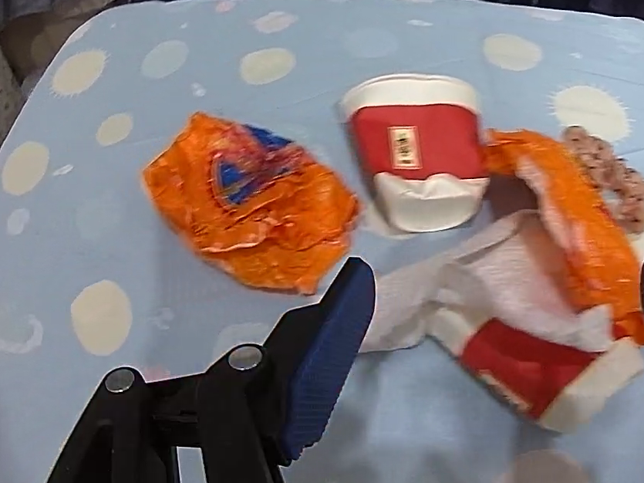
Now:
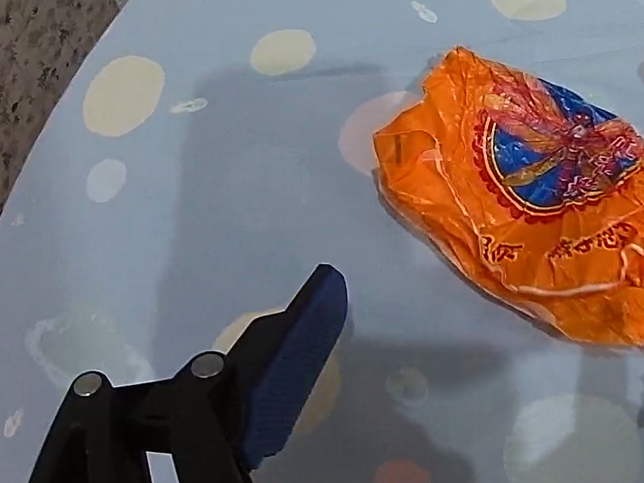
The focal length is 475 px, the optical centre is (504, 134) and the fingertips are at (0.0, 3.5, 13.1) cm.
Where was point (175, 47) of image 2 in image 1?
[54, 133]
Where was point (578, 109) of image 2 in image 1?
[269, 141]
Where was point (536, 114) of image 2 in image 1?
[244, 148]
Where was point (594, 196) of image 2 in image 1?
[257, 193]
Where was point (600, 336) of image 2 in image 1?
[262, 281]
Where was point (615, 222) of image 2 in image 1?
[259, 206]
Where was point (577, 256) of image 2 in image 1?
[237, 228]
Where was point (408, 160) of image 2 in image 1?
[162, 184]
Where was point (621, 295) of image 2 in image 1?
[271, 254]
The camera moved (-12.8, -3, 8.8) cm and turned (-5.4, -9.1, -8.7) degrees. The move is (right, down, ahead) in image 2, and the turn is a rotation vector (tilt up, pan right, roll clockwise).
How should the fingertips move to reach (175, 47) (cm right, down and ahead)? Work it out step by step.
Match in image 1: (54, 133)
Lens distortion: too large to triangulate
Depth ≈ 20.4 cm
Right of the camera ≈ -17.4 cm
Down from the camera ≈ -4.6 cm
Offset = (right, down, depth) - fingertips = (-17.4, -4.6, 20.4) - (0.0, 3.5, 13.1) = (-17.4, -8.1, 7.3) cm
Between the fingers? no
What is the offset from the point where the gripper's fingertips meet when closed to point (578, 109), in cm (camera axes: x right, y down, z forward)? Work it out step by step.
Match in image 1: (269, 141)
Lens distortion: too large to triangulate
Depth ≈ 19.4 cm
Right of the camera = (x - centre x) · depth / focal length = (578 - 504) · 19.4 / 475 = 3.0 cm
Down from the camera = (y - centre y) · depth / focal length = (109 - 134) · 19.4 / 475 = -1.0 cm
Offset = (right, down, depth) - fingertips = (3.0, -1.0, 19.4) - (0.0, 3.5, 13.1) = (3.0, -4.5, 6.3) cm
Between the fingers? no
